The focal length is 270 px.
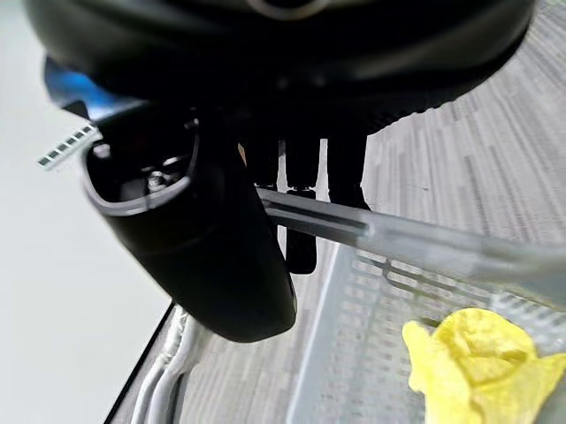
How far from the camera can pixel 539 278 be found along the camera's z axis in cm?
10.7

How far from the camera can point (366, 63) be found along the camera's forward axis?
0.051m

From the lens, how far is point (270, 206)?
0.108 meters

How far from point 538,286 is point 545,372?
0.157m

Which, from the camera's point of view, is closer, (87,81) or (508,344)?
(87,81)

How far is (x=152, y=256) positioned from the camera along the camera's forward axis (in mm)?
62

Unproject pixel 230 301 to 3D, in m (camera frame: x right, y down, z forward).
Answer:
(-0.015, 0.024, 0.078)

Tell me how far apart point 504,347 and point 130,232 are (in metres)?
0.289

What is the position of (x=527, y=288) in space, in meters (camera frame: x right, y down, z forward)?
(0.100, 0.028, 0.108)

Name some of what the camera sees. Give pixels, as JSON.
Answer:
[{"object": "basket handle", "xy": [389, 237]}]

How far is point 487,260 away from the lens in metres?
0.102

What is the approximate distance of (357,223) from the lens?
0.347 ft

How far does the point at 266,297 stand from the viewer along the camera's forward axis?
8.2cm

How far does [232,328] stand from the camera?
0.086 meters

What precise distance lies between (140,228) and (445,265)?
0.106m

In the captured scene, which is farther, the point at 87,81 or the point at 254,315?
the point at 254,315

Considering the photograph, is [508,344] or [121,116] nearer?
[121,116]

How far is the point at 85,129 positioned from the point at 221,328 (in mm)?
1738
